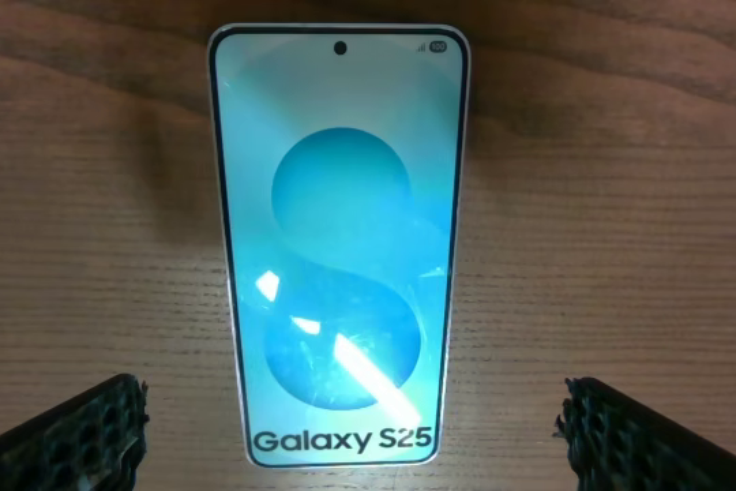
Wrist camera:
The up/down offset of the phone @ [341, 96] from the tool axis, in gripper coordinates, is 2 inches up.
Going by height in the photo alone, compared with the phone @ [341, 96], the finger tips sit lower.
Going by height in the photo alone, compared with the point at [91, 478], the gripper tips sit higher.
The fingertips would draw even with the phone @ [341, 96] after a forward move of 2 inches.
